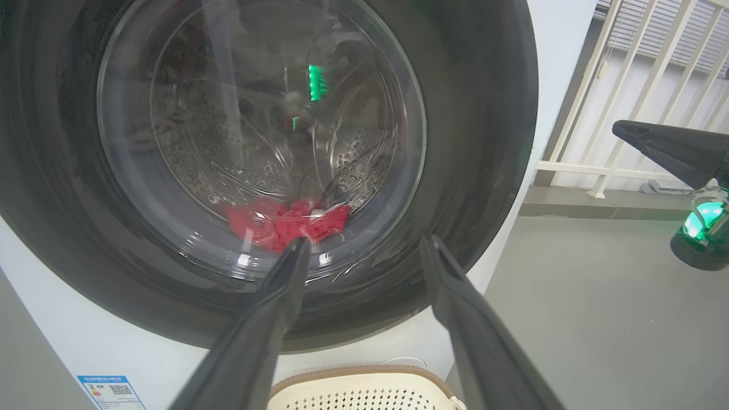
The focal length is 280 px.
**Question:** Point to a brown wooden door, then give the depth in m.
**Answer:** Not in view.

**Question:** please estimate depth for pixel (544, 116)
Give it in m.
**Answer:** 0.298 meters.

**Question:** Pixel (262, 231) and pixel (75, 216): which is further from the camera?
**Answer:** Pixel (262, 231).

**Question:** Give the pixel coordinates of the bright red fabric clothes.
**Answer:** (285, 222)

